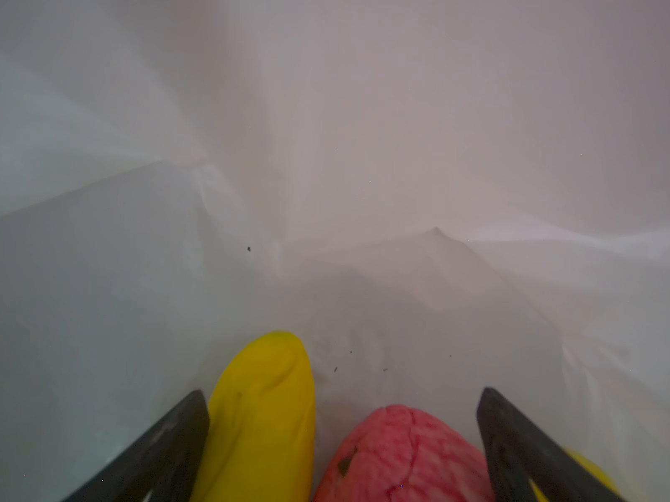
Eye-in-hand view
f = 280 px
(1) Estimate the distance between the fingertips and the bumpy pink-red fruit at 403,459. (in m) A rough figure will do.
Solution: Approximately 0.03 m
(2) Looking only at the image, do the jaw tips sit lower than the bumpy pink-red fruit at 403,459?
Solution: No
